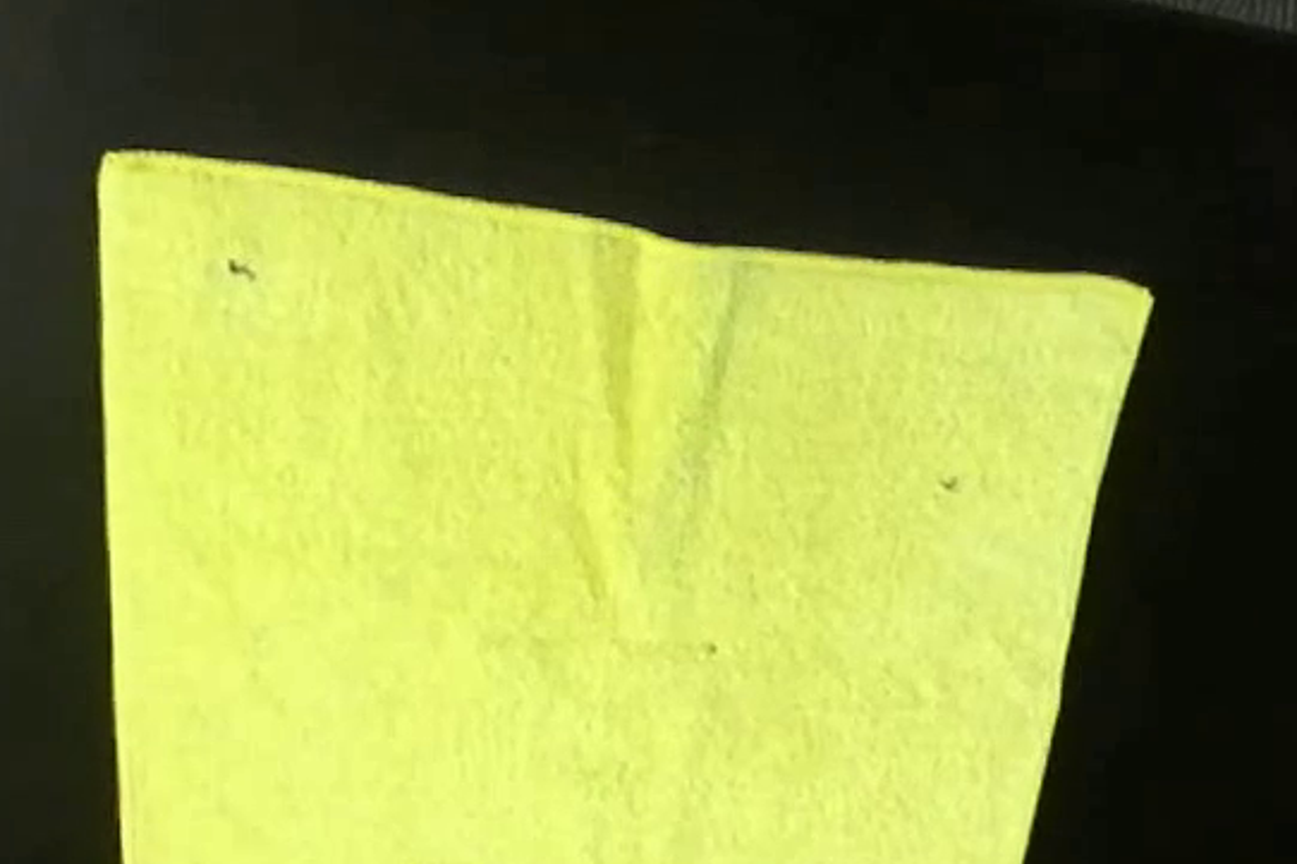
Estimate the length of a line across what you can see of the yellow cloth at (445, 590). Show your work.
Physical span ≈ 36.4 cm
Edges: (110, 546), (1061, 672)
Span in the image = √((1061 − 110)² + (672 − 546)²) = 959 px
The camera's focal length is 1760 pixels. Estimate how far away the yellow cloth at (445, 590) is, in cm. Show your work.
Depth = focal length × physical span / span in the image = 1760 × 36.4 / 959 = 66.8 cm
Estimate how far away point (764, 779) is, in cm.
70.5
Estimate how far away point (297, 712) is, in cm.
67.7
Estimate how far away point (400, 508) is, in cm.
63.8
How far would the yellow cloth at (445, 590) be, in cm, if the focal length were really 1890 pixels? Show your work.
Depth = focal length × physical span / span in the image = 1890 × 36.4 / 959 = 71.7 cm
